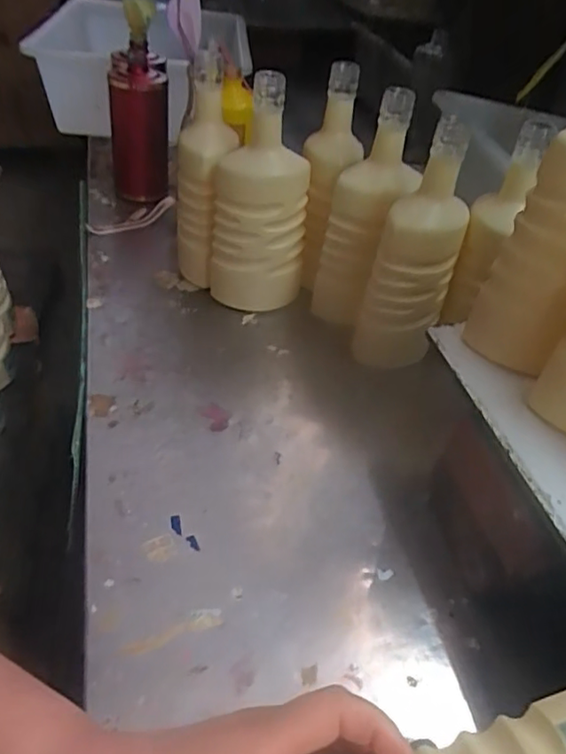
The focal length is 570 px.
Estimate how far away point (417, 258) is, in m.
0.550
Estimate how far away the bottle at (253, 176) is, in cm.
65.3
